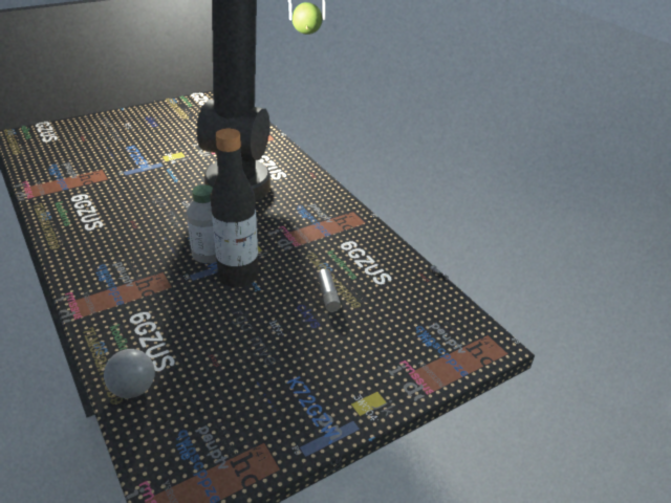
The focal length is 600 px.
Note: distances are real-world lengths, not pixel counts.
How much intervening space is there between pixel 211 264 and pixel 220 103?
26.2 centimetres

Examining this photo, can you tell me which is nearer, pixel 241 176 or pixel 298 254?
pixel 241 176

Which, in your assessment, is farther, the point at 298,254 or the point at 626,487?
the point at 626,487

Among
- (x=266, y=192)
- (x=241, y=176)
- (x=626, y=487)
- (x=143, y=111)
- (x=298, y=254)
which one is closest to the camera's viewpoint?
(x=241, y=176)

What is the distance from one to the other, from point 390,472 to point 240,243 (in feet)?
3.609

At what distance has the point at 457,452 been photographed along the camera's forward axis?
1743 millimetres

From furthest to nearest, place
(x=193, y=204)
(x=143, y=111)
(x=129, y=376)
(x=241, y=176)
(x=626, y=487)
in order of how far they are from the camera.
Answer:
1. (x=626, y=487)
2. (x=143, y=111)
3. (x=193, y=204)
4. (x=241, y=176)
5. (x=129, y=376)

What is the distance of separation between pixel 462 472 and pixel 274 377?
1.142 meters

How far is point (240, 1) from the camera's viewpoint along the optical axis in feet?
2.903

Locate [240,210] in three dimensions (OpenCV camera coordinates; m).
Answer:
(-0.126, -0.055, 0.795)

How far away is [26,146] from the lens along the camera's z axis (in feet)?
3.850

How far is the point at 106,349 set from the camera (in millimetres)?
771

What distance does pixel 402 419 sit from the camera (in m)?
0.704

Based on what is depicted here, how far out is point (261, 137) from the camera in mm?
1010

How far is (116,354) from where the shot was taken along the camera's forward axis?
695mm

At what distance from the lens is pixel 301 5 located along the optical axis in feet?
4.104

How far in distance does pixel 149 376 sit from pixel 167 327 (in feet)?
0.390

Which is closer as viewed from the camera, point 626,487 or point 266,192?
point 266,192

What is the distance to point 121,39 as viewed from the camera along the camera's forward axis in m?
1.246

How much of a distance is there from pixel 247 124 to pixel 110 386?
0.468 metres

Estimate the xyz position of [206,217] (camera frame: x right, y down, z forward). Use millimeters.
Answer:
(-187, -49, 866)

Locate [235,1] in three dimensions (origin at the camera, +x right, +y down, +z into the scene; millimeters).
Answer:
(-147, -367, 883)

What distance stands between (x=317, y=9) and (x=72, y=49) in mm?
501
